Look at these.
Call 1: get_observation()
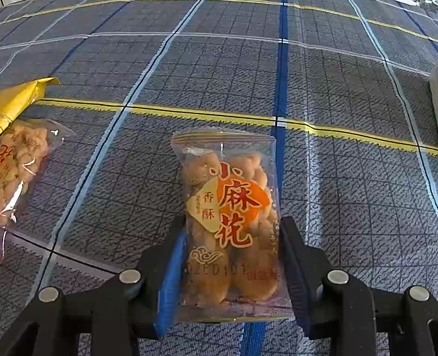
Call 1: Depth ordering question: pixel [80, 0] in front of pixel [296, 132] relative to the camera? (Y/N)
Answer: N
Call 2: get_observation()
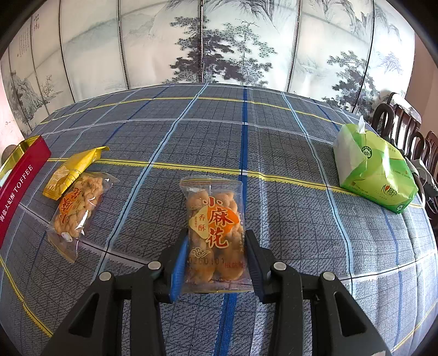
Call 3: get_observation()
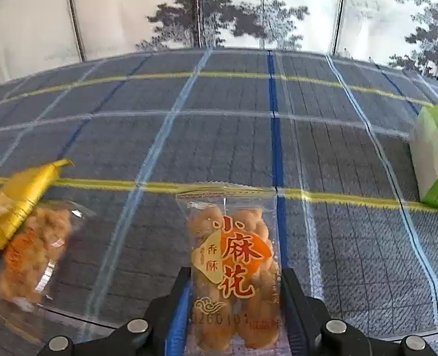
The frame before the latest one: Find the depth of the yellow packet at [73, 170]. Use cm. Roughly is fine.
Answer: 13
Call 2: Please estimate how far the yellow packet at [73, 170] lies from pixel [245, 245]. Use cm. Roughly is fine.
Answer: 19
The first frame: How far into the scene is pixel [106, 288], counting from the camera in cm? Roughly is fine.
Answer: 7
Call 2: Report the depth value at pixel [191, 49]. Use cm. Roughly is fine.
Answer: 62
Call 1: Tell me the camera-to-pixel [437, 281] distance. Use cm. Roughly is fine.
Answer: 10
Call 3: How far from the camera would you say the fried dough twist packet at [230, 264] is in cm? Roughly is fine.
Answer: 11
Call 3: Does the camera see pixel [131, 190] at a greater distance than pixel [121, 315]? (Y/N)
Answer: Y
